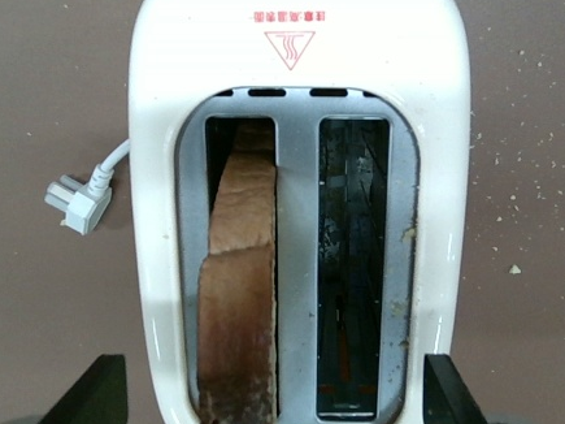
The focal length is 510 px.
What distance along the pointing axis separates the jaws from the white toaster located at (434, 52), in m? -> 0.018
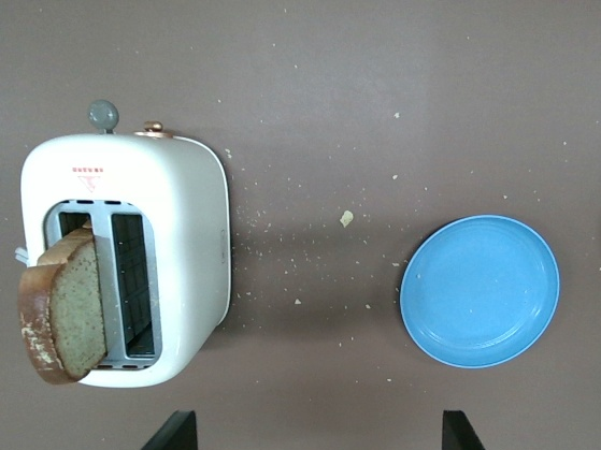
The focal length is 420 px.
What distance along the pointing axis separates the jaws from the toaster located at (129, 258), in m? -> 0.212
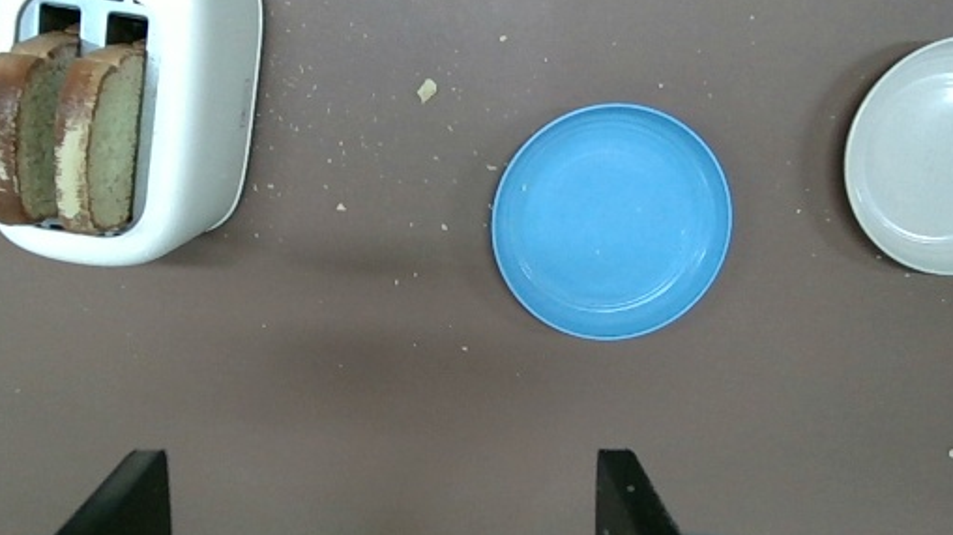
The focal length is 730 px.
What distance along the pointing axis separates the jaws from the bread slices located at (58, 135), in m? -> 0.220
